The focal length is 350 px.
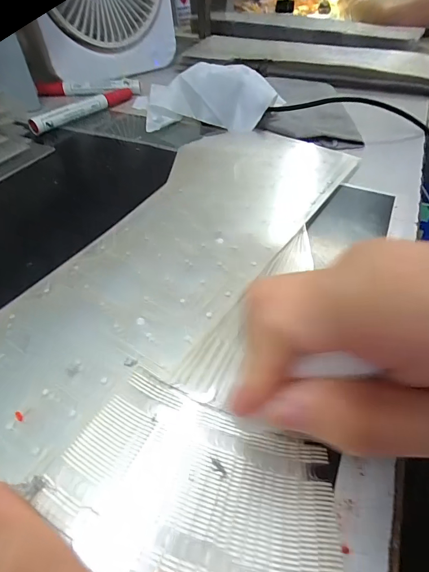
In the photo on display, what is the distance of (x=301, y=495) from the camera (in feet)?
0.442

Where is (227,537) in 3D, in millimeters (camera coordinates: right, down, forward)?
(5, 89, 125)

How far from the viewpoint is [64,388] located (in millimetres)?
161

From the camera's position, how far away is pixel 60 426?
0.489 feet

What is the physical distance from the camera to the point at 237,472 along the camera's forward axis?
13.9 centimetres

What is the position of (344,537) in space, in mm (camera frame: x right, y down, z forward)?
(47, 91, 127)

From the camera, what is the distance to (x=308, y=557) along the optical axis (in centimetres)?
12.2

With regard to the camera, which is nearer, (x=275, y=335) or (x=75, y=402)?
(x=275, y=335)

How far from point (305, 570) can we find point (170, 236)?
0.187 m

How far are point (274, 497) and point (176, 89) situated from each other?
38.8 cm

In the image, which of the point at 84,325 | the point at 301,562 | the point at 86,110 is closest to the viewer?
the point at 301,562

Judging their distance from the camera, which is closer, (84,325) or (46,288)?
(84,325)

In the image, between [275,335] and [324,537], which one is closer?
[275,335]

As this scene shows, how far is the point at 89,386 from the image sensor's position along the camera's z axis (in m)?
0.161

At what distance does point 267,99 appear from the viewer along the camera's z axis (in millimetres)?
366

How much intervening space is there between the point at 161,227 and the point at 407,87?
41.2cm

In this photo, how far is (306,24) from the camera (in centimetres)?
63.3

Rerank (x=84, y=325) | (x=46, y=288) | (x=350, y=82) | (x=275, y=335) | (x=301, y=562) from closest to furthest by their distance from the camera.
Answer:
(x=275, y=335) → (x=301, y=562) → (x=84, y=325) → (x=46, y=288) → (x=350, y=82)

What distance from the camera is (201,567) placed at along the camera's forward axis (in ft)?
0.390

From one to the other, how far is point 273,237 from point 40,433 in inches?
6.71

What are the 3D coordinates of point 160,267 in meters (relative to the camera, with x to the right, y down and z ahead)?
(-0.033, -0.011, 0.217)

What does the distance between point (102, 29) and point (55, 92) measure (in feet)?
0.332

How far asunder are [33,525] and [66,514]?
0.040 ft
